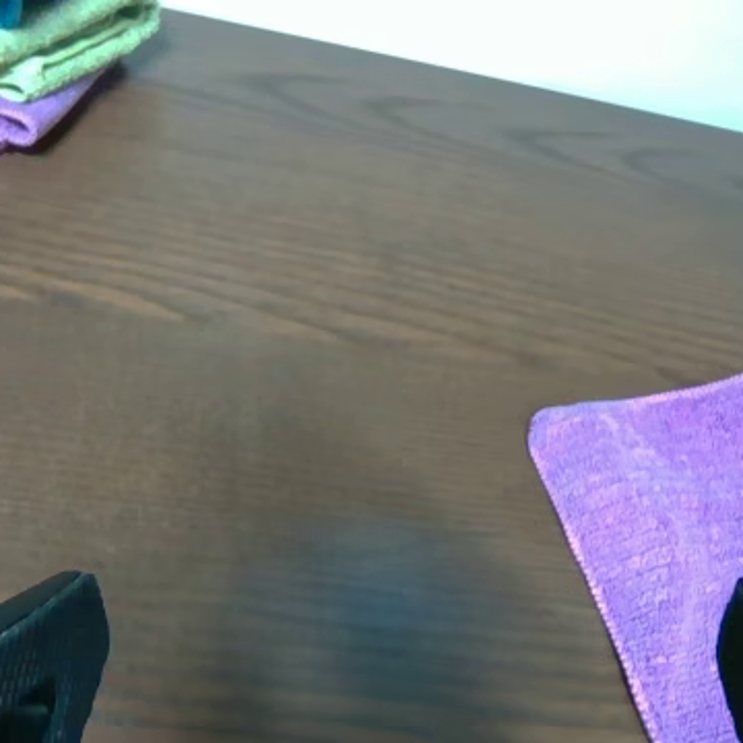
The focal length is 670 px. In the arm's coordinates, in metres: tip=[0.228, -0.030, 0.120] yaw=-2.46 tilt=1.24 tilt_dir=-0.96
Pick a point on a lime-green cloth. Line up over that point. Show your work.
Lime-green cloth: pixel (75, 34)
Where the gripper would land: below the image
Error right in the image ≈ -0.180 m
Error up in the image ≈ 0.366 m
Image right, in the arm's axes = (cos(yaw), sin(yaw)) = (cos(-2.46), sin(-2.46)) = (-0.777, -0.630)
Image up, in the arm's axes = (-sin(yaw), cos(yaw)) = (0.630, -0.777)
Move = error right * image right + error up * image up = -0.180 * (-0.777, -0.630) + 0.366 * (0.630, -0.777) = (0.370, -0.171) m
New position = tip + move = (0.228, -0.030) + (0.370, -0.171) = (0.598, -0.201) m
Distance to move = sqrt(0.370^2 + (-0.171)^2) = 0.408 m
Lined up before the move (within 0.02 m)? 0.408 >= 0.02, so no
